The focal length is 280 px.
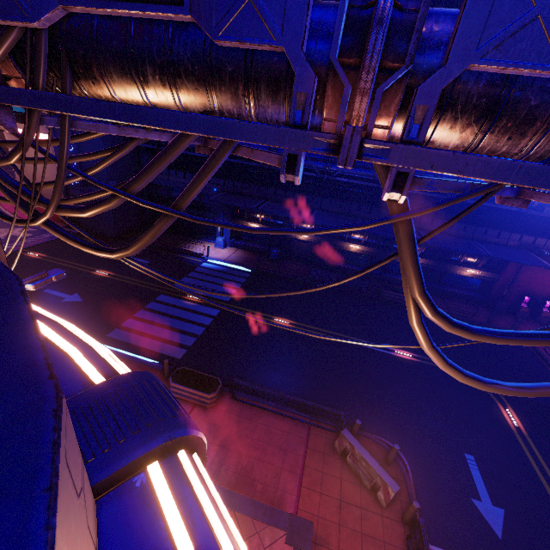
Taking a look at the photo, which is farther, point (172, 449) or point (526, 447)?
point (526, 447)

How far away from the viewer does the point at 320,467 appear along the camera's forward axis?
34.1 feet

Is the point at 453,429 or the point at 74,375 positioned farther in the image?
the point at 453,429

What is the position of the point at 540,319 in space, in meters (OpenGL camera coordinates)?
(22.29, -3.72, -23.12)

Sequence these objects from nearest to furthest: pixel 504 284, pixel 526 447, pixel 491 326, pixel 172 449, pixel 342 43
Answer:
pixel 172 449 < pixel 342 43 < pixel 526 447 < pixel 491 326 < pixel 504 284

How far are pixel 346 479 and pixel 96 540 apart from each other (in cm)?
1176

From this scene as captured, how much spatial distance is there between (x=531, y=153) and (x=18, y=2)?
5606 millimetres

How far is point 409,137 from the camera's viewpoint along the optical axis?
8.23 feet

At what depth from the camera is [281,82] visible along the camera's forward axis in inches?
118

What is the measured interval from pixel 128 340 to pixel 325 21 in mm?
16317

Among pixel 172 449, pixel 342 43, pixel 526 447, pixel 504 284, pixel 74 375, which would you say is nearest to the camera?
pixel 172 449

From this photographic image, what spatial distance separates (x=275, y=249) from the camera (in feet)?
88.7

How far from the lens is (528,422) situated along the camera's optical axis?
45.6 feet

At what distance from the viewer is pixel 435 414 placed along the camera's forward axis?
534 inches

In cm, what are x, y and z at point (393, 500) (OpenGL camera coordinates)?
(419, -799, -974)

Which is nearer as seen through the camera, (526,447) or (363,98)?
(363,98)

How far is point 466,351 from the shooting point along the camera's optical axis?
18.6 metres

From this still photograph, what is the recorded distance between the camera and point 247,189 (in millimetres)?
26125

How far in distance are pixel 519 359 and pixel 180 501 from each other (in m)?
24.7

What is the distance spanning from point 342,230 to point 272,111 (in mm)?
1677

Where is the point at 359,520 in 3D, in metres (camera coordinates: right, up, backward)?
(2.80, -8.11, -9.09)

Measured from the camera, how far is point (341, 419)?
11.4m

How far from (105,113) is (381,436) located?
14305 millimetres
